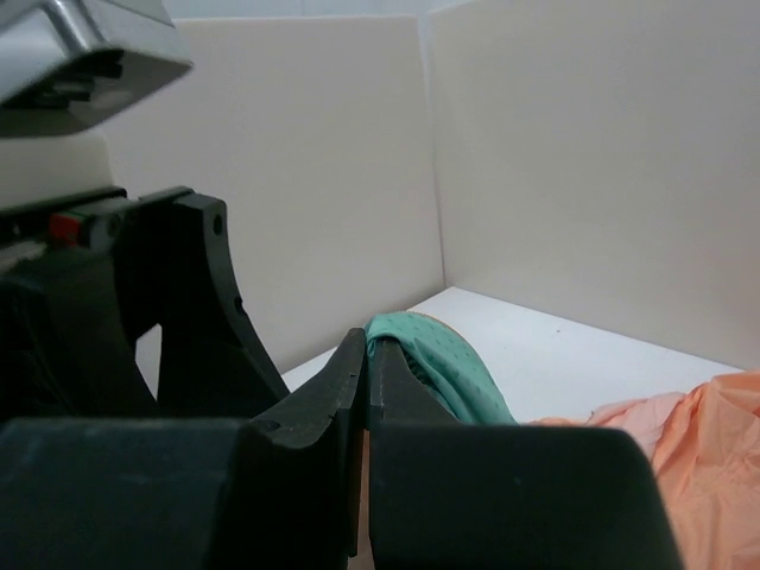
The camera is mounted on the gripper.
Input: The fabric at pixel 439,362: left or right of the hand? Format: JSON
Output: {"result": "right"}
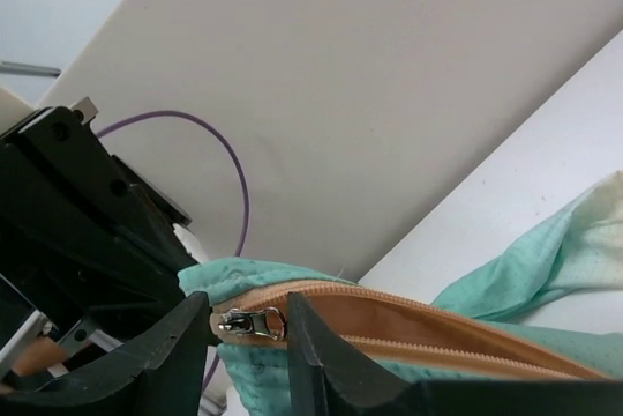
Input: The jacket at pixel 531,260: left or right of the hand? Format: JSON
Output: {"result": "right"}
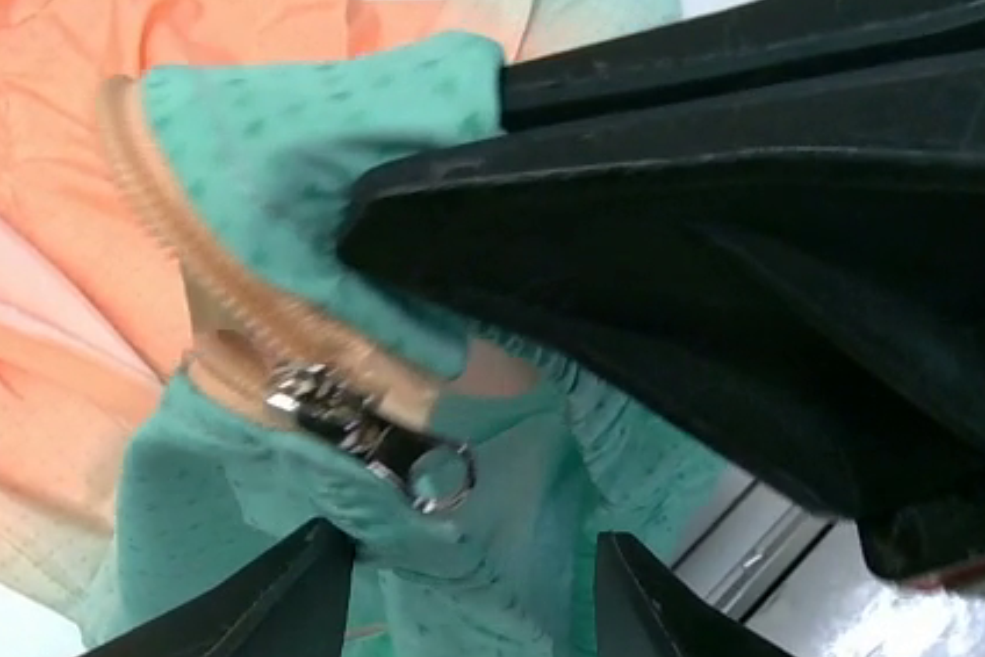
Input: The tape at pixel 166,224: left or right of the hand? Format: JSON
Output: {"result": "left"}
